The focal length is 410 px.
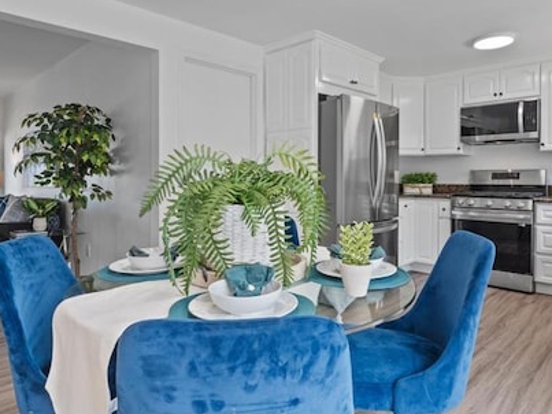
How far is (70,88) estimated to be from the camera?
4.59 metres

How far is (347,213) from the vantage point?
3.38 metres

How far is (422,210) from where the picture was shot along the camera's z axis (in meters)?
4.51

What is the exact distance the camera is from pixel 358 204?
345 cm

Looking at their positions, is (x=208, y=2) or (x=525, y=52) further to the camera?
(x=525, y=52)

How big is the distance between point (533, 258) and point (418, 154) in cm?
163

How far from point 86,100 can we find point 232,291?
3.92m

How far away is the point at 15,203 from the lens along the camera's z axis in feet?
14.6

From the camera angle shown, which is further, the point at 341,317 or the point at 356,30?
the point at 356,30

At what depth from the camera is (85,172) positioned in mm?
3690

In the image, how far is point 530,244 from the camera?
3.72 meters

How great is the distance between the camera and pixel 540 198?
144 inches

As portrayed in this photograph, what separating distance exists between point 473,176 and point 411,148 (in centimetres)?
75

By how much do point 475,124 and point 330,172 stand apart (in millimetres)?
2006

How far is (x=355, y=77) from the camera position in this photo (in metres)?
3.66

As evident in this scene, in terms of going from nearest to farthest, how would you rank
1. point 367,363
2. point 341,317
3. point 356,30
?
point 341,317 → point 367,363 → point 356,30

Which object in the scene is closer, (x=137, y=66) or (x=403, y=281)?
(x=403, y=281)

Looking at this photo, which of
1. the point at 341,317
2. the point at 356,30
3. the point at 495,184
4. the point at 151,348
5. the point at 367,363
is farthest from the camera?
the point at 495,184

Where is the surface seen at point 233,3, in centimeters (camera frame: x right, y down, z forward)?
(-29, -138, 273)

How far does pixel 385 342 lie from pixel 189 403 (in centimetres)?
97

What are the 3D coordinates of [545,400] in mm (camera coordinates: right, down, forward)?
(1281, 913, 1985)

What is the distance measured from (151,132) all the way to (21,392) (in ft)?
7.33

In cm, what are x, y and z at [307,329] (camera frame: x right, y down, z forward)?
(5, 19, 65)
